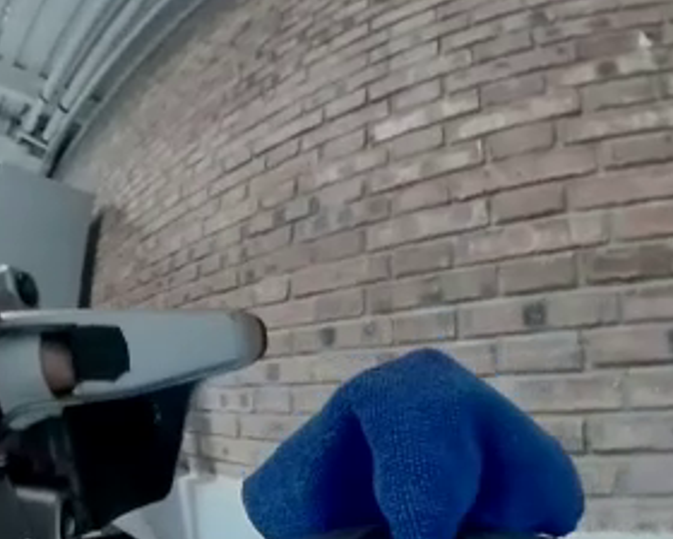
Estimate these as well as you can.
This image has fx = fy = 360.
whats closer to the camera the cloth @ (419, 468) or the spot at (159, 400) the cloth @ (419, 468)
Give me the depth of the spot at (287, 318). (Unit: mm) roughly 739 mm
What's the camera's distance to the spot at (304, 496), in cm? roughly 9.8 cm
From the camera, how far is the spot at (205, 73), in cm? roughly 131.7 cm
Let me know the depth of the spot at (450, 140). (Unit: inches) roughly 23.7 in
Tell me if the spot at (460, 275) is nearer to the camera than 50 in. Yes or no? yes
